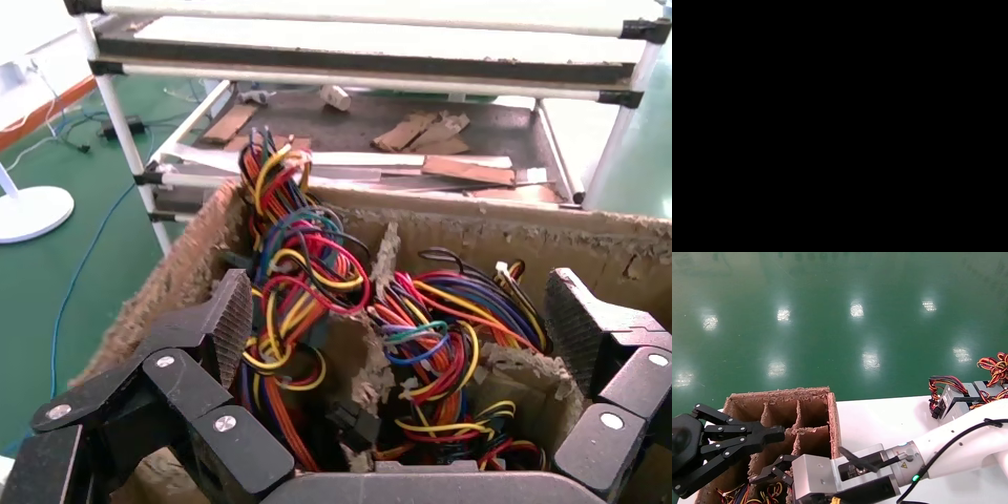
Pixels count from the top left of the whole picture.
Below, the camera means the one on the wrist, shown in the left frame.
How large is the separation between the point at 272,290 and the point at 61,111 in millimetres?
3116

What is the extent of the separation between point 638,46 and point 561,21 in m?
0.148

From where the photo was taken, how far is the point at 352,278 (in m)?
0.196

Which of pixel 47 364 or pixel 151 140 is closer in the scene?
pixel 47 364

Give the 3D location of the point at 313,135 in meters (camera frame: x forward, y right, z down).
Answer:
(1.406, -0.066, -0.356)

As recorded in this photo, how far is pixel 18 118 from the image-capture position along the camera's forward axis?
2.525 metres

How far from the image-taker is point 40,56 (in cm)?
258.5

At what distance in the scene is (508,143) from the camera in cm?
134.2

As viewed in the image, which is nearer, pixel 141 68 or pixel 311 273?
pixel 311 273

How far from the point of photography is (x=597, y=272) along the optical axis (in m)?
0.260

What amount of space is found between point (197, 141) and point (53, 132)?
163.6 centimetres

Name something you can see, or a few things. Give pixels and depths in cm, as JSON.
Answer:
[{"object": "white fan", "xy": [10, 205], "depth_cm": 206.3}, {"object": "pipe-frame rack", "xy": [368, 64], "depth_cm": 87.1}]

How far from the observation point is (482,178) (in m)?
1.177

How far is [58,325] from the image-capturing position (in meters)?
1.619

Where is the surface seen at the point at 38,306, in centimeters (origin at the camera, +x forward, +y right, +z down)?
(168.4, -105.6, 19.7)

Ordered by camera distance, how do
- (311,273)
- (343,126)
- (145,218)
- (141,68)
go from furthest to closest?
(145,218), (343,126), (141,68), (311,273)

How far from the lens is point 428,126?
4.601ft

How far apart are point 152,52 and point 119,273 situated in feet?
3.513
